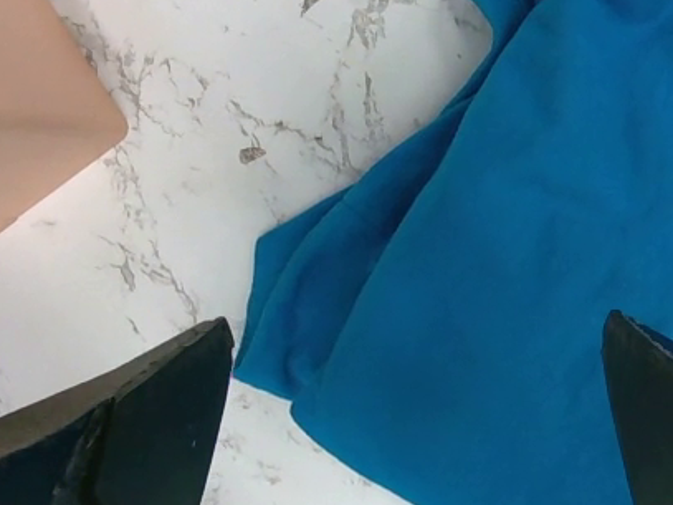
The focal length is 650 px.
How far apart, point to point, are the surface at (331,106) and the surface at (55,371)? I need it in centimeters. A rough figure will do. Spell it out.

sixteen centimetres

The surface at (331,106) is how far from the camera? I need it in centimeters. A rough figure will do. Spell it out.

twenty-four centimetres

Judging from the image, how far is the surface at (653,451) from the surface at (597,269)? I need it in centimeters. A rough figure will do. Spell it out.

nine centimetres

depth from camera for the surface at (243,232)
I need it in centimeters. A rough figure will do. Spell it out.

twenty-six centimetres

